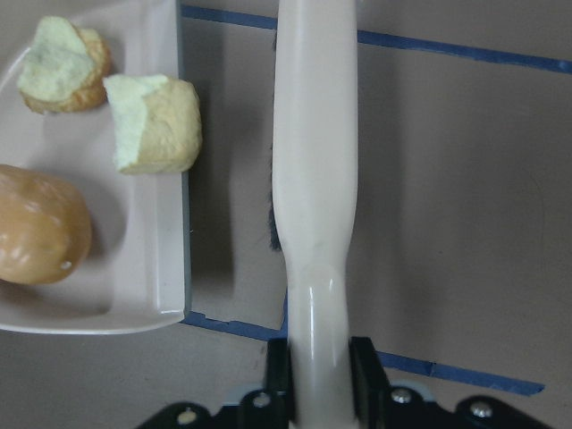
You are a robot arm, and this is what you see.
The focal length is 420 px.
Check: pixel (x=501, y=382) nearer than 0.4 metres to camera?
Yes.

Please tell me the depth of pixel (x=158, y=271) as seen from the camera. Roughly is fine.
0.31 metres.

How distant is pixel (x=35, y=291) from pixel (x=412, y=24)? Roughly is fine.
0.35 metres.

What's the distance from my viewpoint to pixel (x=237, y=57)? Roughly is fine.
0.32 metres.

